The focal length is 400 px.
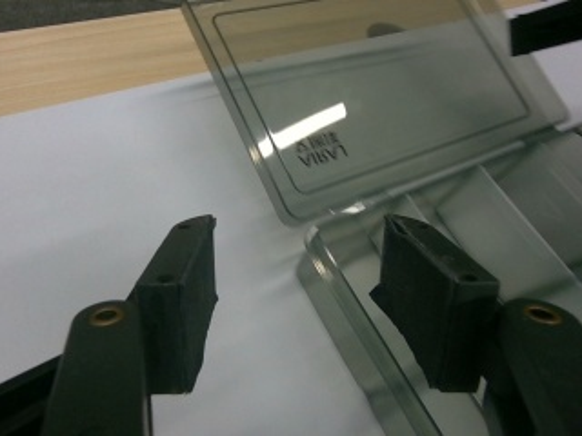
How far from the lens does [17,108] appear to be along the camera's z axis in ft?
0.739

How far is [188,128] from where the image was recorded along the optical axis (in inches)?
8.71

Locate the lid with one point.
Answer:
[393,93]

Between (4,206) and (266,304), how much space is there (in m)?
0.129

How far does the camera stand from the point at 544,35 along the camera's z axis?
232 mm

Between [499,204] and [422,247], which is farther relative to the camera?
[499,204]

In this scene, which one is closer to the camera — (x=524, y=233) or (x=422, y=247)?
(x=422, y=247)

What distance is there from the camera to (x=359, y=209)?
0.622ft

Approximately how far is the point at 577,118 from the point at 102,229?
1.111 ft

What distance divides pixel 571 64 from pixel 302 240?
309 mm

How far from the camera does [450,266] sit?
0.079 meters

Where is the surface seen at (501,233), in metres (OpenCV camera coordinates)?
(0.102, 0.008, 0.197)

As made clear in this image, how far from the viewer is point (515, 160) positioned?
0.748 feet

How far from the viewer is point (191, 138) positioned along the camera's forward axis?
21.8cm

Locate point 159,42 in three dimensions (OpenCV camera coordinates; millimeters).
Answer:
(-96, -128, 281)

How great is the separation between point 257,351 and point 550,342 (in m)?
0.125

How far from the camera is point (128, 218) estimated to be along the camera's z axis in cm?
18.6

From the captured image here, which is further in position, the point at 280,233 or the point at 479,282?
the point at 280,233
